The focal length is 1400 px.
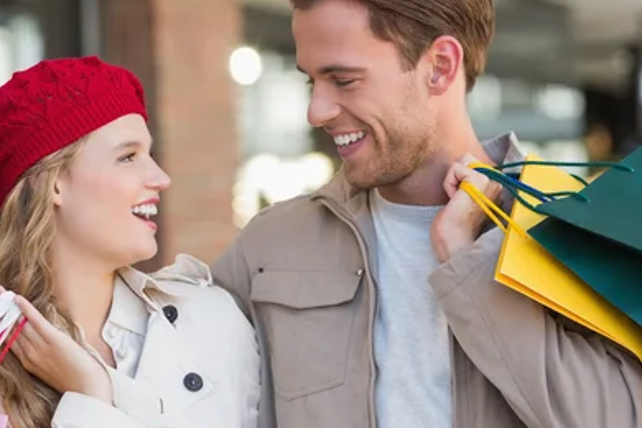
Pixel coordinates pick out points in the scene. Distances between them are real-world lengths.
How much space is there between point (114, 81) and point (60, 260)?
32 centimetres

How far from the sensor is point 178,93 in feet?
18.0

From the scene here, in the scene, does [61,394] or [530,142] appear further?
[530,142]

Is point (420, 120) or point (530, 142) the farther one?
point (530, 142)

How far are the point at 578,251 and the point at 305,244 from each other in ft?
1.88

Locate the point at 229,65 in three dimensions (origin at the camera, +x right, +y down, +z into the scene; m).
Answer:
(-0.38, -0.62, 5.82)

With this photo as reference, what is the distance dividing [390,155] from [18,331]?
2.26ft

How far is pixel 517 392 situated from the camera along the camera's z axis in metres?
2.15

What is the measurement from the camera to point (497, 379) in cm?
216

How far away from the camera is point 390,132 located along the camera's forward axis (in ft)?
7.77

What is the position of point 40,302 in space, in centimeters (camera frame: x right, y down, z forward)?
(-46, 14, 226)

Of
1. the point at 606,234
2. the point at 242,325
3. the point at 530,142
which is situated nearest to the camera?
the point at 606,234

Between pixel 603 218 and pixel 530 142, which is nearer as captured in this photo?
pixel 603 218

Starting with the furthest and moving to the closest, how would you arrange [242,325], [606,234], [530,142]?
[530,142] → [242,325] → [606,234]

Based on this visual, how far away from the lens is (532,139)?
9135mm

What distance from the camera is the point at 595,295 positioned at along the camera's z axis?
2167 mm

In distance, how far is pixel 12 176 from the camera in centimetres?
231

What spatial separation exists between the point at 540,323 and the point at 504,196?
0.26 metres

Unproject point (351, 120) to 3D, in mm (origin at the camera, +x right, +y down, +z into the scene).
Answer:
(51, -157, 2374)

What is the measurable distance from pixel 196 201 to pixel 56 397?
133 inches

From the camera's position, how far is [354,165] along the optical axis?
7.81ft

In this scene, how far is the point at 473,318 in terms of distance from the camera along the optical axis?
2.18m

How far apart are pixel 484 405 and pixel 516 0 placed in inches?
265
